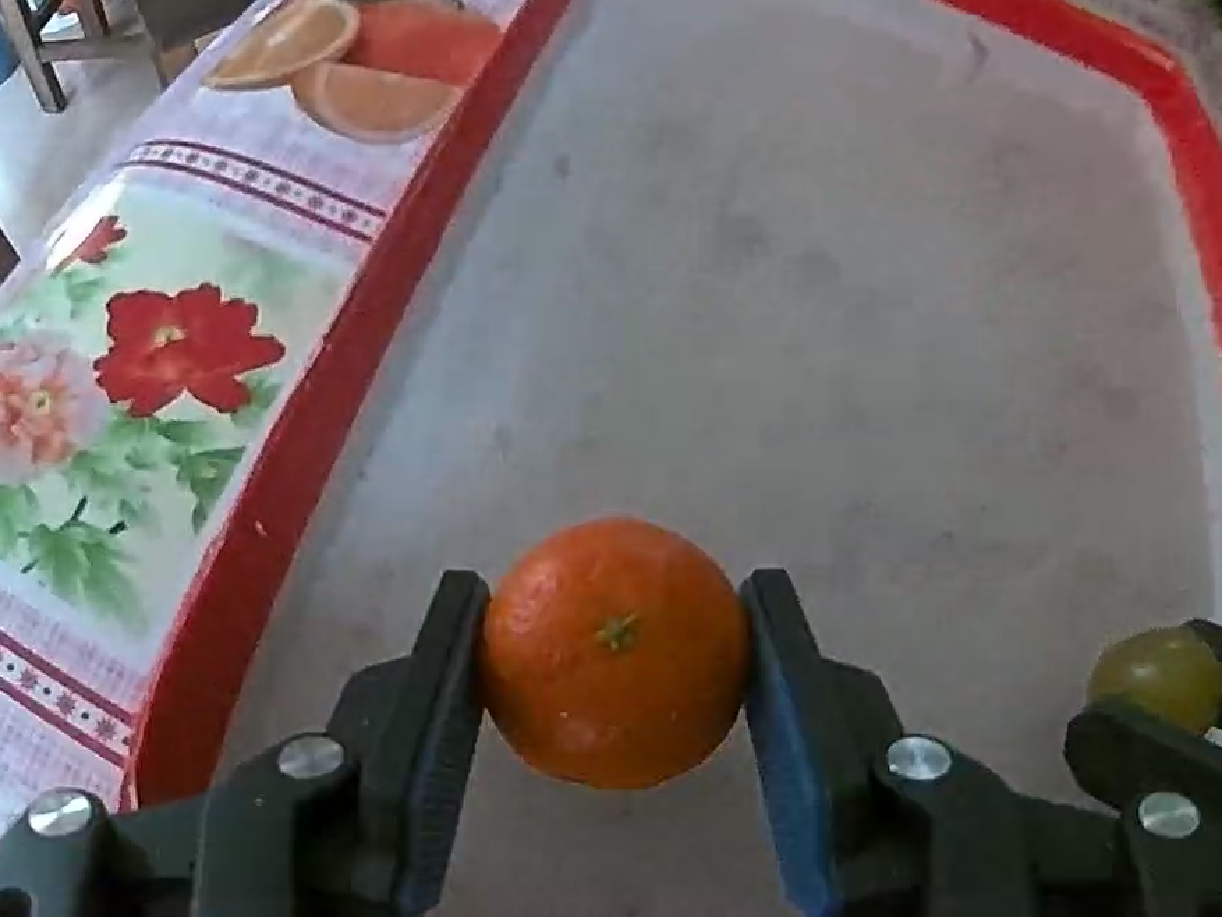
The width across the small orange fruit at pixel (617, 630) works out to 3.3 cm.
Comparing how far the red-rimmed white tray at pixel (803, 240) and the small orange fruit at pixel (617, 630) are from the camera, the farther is the red-rimmed white tray.
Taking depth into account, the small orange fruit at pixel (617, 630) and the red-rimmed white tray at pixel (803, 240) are 12.8 cm apart.
